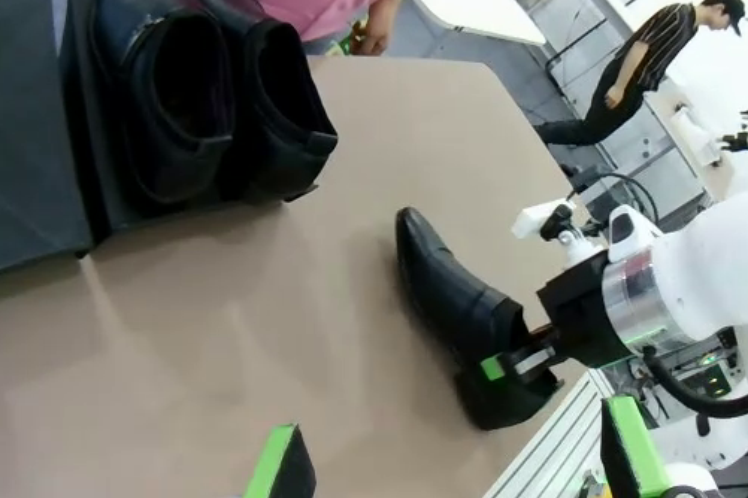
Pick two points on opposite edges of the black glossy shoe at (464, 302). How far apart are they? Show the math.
Actual size: about 25.9 cm
Endpoints: (419, 212), (524, 420)
Size in pixels = sqrt((524 - 419)^2 + (420 - 212)^2) = 233 px
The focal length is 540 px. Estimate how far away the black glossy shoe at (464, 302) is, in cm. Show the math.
Depth = focal length * actual size / size in pixels = 540 * 25.9 / 233 = 60.0 cm
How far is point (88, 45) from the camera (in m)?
0.34
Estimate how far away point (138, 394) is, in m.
0.37
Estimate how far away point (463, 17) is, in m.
1.18
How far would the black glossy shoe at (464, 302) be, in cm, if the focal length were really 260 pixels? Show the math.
Depth = focal length * actual size / size in pixels = 260 * 25.9 / 233 = 28.9 cm
